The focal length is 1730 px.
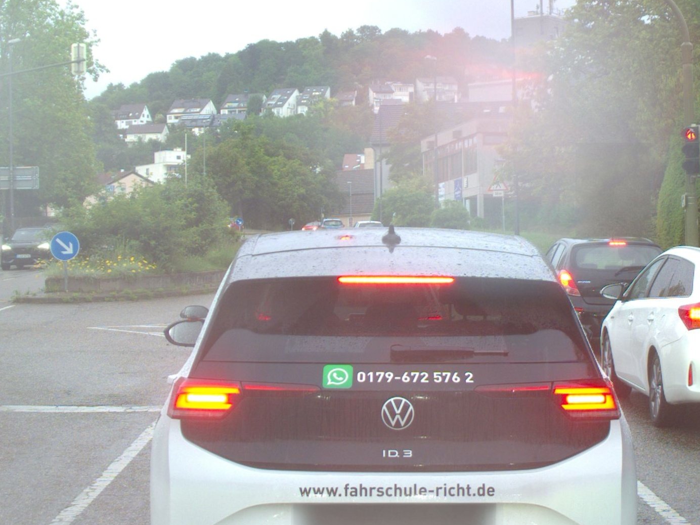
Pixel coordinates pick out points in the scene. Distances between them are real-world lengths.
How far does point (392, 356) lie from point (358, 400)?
19 cm

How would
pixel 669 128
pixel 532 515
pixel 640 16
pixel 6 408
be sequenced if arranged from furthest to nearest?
1. pixel 640 16
2. pixel 669 128
3. pixel 6 408
4. pixel 532 515

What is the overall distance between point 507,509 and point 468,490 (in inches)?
5.6

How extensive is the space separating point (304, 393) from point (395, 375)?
315mm

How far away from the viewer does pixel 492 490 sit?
570 cm

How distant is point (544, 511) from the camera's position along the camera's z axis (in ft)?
18.8

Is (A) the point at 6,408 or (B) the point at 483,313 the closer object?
(B) the point at 483,313

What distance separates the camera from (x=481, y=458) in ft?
19.0

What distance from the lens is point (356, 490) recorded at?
226 inches

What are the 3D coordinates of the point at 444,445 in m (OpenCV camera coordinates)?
(0.31, 0.60, 5.75)

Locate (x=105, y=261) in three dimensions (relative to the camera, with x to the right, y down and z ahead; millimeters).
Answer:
(-5267, -15, 37398)

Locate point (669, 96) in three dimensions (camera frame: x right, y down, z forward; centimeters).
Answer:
(857, -441, 4637)

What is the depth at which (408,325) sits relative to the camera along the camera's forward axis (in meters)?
5.80

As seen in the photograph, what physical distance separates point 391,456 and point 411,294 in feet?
1.90

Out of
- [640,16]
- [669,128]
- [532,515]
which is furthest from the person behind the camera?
[640,16]

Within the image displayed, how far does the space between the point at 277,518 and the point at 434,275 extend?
95 cm

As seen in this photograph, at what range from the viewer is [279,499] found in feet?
18.8

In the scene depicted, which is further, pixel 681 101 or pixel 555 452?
pixel 681 101

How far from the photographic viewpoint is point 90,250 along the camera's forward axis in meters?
35.7

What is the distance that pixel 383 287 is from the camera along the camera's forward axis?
19.2 ft

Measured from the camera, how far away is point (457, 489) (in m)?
5.68

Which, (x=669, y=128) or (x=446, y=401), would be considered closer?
(x=446, y=401)

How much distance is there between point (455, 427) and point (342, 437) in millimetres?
380
